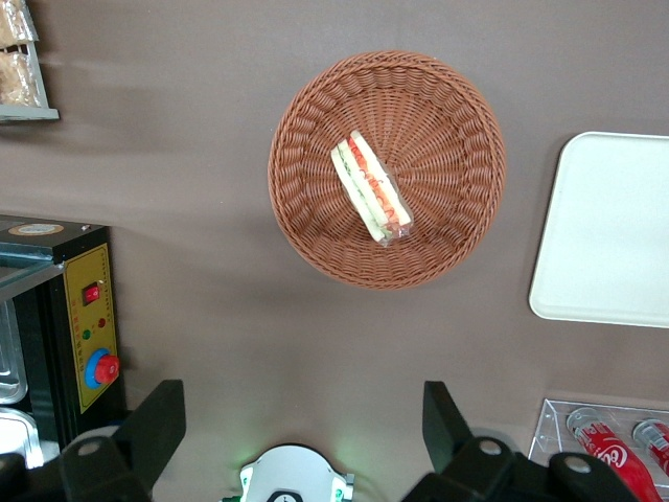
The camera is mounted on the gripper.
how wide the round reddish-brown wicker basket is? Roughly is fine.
0.29 m
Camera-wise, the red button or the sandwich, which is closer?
the sandwich
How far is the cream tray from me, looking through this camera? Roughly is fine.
0.56 m
